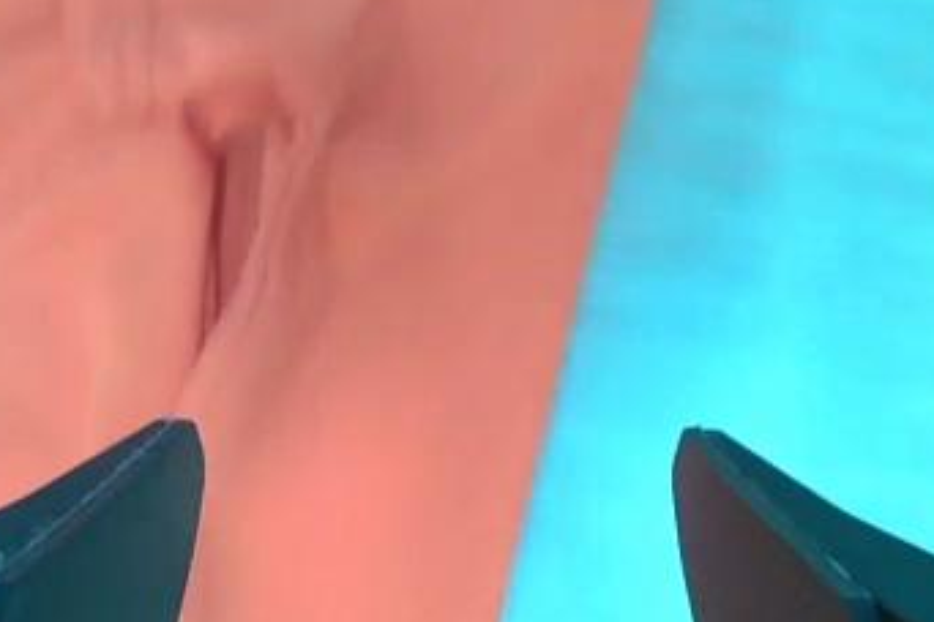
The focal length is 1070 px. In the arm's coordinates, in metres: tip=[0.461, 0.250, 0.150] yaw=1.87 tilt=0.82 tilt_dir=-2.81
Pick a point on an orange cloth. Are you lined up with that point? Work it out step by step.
Orange cloth: at (211, 4)
Spot straight below the gripper: (454, 365)
Error right in the image ≈ -0.061 m
Error up in the image ≈ 0.091 m
Image right, in the arm's axes = (cos(yaw), sin(yaw)) = (cos(1.87), sin(1.87)) = (-0.295, 0.956)
Image up, in the arm's axes = (-sin(yaw), cos(yaw)) = (-0.956, -0.295)
Move = error right × image right + error up × image up = -0.061 × (-0.295, 0.956) + 0.091 × (-0.956, -0.295) = (-0.069, -0.085) m
New position = tip + move = (0.461, 0.250) + (-0.069, -0.085) = (0.392, 0.165) m
Length of the move = √((-0.069)² + (-0.085)²) = 0.109 m
Lined up (within 0.02 m)? 0.109 ≥ 0.02, so no
